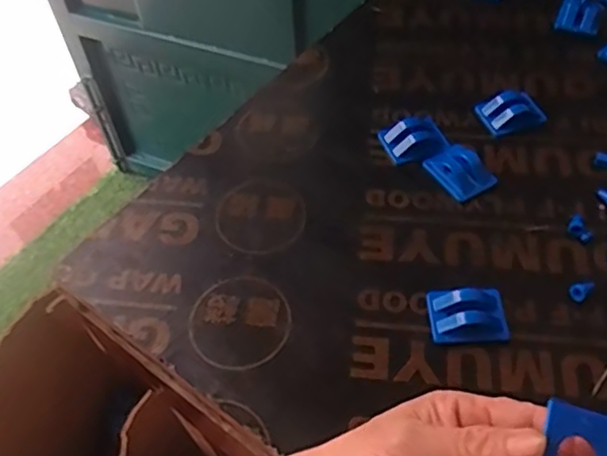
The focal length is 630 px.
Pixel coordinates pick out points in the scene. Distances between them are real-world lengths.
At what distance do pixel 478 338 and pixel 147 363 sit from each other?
0.665 feet

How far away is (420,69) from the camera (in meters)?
0.515

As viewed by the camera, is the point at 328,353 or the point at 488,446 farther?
the point at 328,353

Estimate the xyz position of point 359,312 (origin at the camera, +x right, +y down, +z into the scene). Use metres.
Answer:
(0.034, 0.052, 0.386)

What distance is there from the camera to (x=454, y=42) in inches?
21.09

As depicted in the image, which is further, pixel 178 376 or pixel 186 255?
pixel 186 255

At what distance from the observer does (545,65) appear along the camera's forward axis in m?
0.519

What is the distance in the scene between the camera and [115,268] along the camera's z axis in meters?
0.410

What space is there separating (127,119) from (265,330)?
1.161 metres

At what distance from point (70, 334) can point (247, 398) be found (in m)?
0.569

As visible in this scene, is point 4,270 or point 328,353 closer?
point 328,353

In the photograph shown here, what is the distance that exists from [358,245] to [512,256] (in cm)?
10.0

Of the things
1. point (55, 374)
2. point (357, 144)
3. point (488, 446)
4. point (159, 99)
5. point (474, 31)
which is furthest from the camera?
point (159, 99)

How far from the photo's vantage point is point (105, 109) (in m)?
1.409

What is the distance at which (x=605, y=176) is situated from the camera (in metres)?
0.441

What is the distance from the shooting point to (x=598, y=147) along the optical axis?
1.495 ft

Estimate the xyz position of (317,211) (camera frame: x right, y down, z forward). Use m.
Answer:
(0.010, -0.011, 0.436)

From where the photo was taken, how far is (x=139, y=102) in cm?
138.7

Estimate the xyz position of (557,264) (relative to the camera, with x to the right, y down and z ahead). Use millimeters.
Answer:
(163, 23, 402)

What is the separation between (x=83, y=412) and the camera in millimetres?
851

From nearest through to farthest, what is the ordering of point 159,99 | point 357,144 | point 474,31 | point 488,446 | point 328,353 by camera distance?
point 488,446 → point 328,353 → point 357,144 → point 474,31 → point 159,99

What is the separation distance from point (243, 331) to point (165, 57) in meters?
0.974

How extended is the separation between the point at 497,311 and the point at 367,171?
0.140 meters
